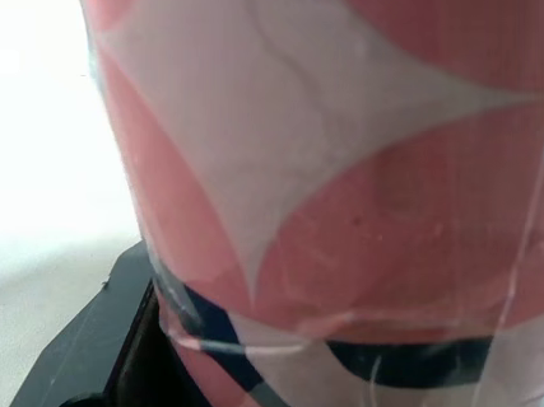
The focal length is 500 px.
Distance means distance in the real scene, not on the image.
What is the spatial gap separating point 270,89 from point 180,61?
11 mm

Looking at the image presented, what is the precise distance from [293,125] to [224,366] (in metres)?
0.03

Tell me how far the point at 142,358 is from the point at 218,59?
0.04 meters

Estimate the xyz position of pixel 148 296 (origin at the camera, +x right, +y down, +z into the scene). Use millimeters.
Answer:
(-17, 13, 70)

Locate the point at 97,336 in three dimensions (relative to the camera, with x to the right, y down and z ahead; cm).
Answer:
(-2.2, 1.7, 6.6)

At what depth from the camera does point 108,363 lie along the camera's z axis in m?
0.06

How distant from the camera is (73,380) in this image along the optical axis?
2.43 inches

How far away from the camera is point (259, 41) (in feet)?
0.15

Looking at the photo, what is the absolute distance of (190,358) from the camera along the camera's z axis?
0.06 metres

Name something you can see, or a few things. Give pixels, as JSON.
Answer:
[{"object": "tube", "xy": [358, 140]}]

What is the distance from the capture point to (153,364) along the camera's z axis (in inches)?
2.69

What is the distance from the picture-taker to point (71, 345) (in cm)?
6.6

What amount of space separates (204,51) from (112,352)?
3.8cm

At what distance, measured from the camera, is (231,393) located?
61mm

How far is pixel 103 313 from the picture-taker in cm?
6.9
